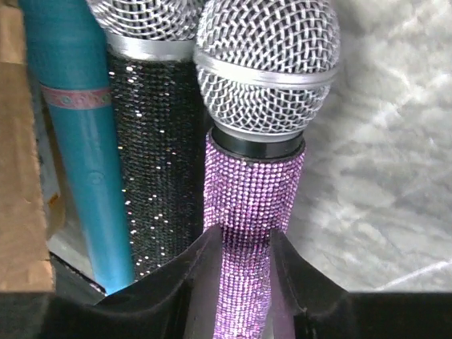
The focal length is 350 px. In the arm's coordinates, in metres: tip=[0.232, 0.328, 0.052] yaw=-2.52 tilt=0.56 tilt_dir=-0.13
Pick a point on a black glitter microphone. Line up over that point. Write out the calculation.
Black glitter microphone: pixel (156, 184)
Where the gripper would land: (245, 234)
Gap right in the image ≈ -0.045 m
Gap up in the image ≈ 0.014 m
Image right, in the arm's axes = (cos(yaw), sin(yaw)) = (cos(-2.52), sin(-2.52)) = (-0.813, -0.582)
Image up, in the arm's axes = (-sin(yaw), cos(yaw)) = (0.582, -0.813)
Move = gap right × image right + gap up × image up = -0.045 × (-0.813, -0.582) + 0.014 × (0.582, -0.813) = (0.045, 0.015) m
New position = tip + move = (0.232, 0.328) + (0.045, 0.015) = (0.277, 0.343) m
Distance to move = √(0.045² + 0.015²) = 0.047 m
Lined up before moving (within 0.02 m)? 0.047 ≥ 0.02, so no
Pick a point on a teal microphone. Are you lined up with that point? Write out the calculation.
Teal microphone: pixel (86, 159)
Where the gripper would land: (245, 234)
Gap right in the image ≈ -0.089 m
Gap up in the image ≈ 0.018 m
Image right, in the arm's axes = (cos(yaw), sin(yaw)) = (cos(-2.52), sin(-2.52)) = (-0.813, -0.582)
Image up, in the arm's axes = (-sin(yaw), cos(yaw)) = (0.582, -0.813)
Move = gap right × image right + gap up × image up = -0.089 × (-0.813, -0.582) + 0.018 × (0.582, -0.813) = (0.083, 0.037) m
New position = tip + move = (0.232, 0.328) + (0.083, 0.037) = (0.315, 0.365) m
Distance to move = √(0.083² + 0.037²) = 0.091 m
Lined up (within 0.02 m)? 0.091 ≥ 0.02, so no
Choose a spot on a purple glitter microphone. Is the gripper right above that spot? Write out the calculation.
Purple glitter microphone: pixel (253, 184)
Where the gripper would land: (245, 234)
Gap right in the image ≈ 0.004 m
Gap up in the image ≈ 0.025 m
Image right, in the arm's axes = (cos(yaw), sin(yaw)) = (cos(-2.52), sin(-2.52)) = (-0.813, -0.582)
Image up, in the arm's axes = (-sin(yaw), cos(yaw)) = (0.582, -0.813)
Move = gap right × image right + gap up × image up = 0.004 × (-0.813, -0.582) + 0.025 × (0.582, -0.813) = (0.011, -0.023) m
New position = tip + move = (0.232, 0.328) + (0.011, -0.023) = (0.243, 0.305) m
Distance to move = √(0.011² + (-0.023)²) = 0.025 m
Lined up (within 0.02 m)? 0.025 ≥ 0.02, so no
